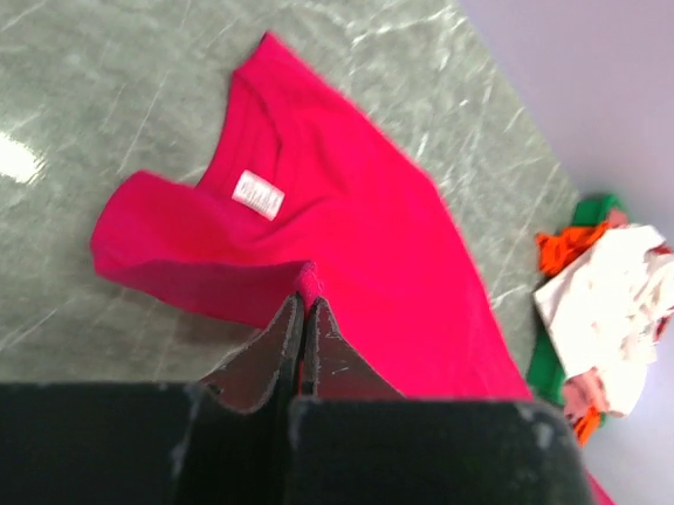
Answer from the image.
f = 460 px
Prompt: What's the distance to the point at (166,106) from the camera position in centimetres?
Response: 34.3 centimeters.

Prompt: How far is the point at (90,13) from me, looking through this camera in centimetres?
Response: 30.4 centimeters.

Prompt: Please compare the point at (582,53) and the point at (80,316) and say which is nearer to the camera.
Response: The point at (80,316).

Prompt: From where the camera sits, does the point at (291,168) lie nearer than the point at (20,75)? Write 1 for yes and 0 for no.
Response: 0

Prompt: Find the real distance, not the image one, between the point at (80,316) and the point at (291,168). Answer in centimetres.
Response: 20.6 centimeters.

